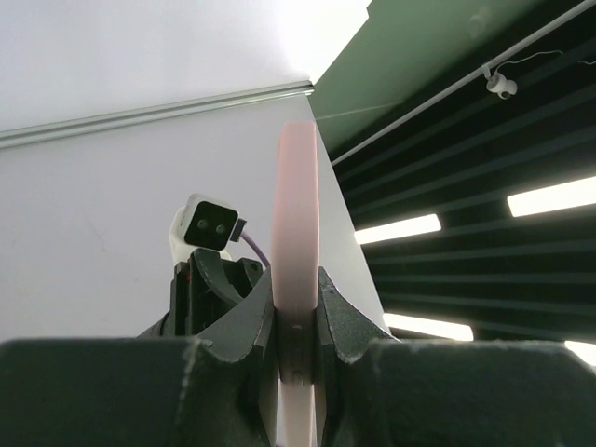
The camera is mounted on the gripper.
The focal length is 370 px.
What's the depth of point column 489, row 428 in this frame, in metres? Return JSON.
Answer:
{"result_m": 0.03}
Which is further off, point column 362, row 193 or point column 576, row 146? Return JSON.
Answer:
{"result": "point column 362, row 193"}
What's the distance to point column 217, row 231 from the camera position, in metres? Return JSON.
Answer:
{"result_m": 0.32}
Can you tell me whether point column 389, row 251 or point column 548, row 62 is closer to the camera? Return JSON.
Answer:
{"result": "point column 548, row 62"}
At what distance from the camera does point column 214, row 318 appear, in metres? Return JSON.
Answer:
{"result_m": 0.27}
